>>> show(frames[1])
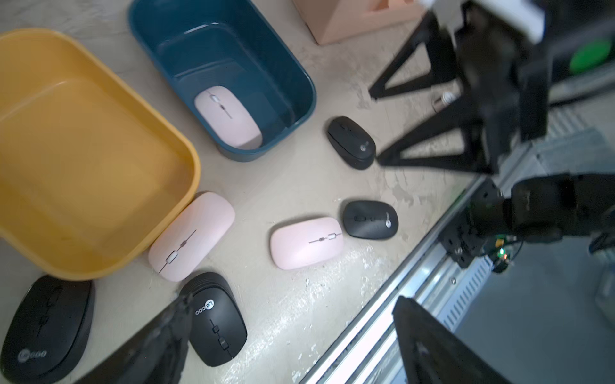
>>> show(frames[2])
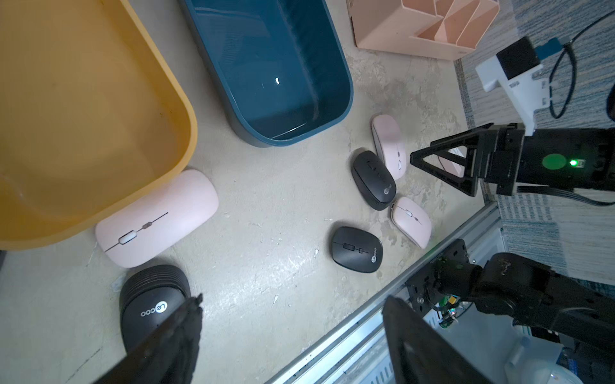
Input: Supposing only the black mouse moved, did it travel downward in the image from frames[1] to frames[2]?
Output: yes
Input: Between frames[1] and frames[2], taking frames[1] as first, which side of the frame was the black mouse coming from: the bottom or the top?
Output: the top
